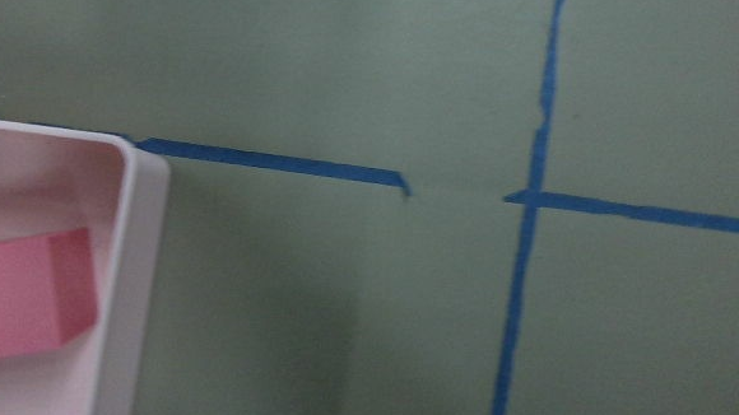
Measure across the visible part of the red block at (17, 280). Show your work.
Real size ≈ 6.3 cm
Edge pixels: (11, 239), (29, 352)
Apparent size = √((29 - 11)² + (352 - 239)²) = 114 px
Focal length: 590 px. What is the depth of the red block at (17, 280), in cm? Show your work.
Depth = focal length × real size / apparent size = 590 × 6.3 / 114 = 32.6 cm
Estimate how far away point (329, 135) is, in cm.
39.0
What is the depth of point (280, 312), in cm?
38.7
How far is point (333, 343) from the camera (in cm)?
38.8
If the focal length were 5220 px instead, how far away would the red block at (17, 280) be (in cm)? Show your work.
Depth = focal length × real size / apparent size = 5220 × 6.3 / 114 = 288.5 cm
